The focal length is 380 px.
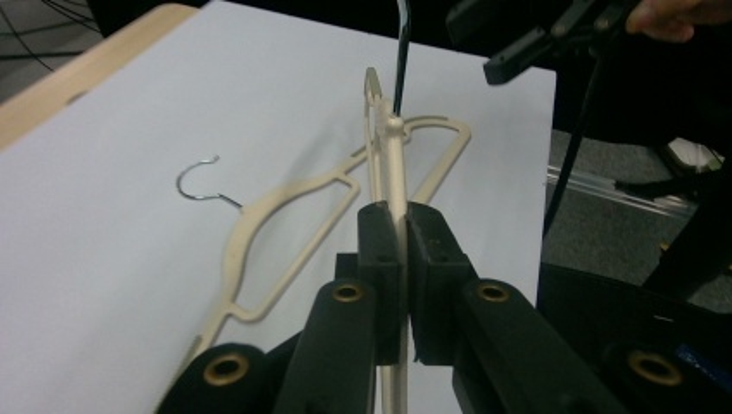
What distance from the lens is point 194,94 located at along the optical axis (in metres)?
0.421

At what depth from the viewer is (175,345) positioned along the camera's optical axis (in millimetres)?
254

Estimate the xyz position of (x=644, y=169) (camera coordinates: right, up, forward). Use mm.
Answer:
(910, 122, 1213)

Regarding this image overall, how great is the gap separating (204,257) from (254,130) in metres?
0.152

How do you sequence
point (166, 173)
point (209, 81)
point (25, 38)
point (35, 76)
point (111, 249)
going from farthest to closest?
point (25, 38) > point (35, 76) > point (209, 81) > point (166, 173) > point (111, 249)

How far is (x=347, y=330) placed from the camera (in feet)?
0.202

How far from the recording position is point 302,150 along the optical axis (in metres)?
0.373

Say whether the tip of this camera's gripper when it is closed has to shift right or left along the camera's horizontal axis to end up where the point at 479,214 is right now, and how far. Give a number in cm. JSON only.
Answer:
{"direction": "right", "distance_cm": 9.2}

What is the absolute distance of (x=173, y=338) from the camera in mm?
257

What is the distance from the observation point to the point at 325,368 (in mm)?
53

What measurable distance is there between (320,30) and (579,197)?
1.003 metres

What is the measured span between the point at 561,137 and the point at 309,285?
3.927 feet

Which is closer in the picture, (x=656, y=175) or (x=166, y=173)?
(x=166, y=173)

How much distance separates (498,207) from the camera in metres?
0.342

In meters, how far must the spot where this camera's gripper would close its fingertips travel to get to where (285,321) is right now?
0.184

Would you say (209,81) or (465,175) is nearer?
(465,175)

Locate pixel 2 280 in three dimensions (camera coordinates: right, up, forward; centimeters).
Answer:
(-27.1, -5.5, 27.8)

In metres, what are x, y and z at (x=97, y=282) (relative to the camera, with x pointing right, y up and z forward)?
(-0.202, -0.057, 0.280)

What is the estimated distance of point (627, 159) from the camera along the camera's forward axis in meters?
1.231

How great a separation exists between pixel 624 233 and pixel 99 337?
4.145ft

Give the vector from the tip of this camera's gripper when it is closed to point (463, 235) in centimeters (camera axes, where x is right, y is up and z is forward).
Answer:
(7.4, -1.7, 20.7)

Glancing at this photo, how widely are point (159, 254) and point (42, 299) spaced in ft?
0.268

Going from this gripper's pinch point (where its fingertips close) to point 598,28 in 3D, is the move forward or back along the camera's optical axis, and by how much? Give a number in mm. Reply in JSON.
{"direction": "forward", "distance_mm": 106}

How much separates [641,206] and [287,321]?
48.96 inches

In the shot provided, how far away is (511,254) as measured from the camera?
0.312 m

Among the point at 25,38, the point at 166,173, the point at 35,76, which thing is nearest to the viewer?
the point at 166,173
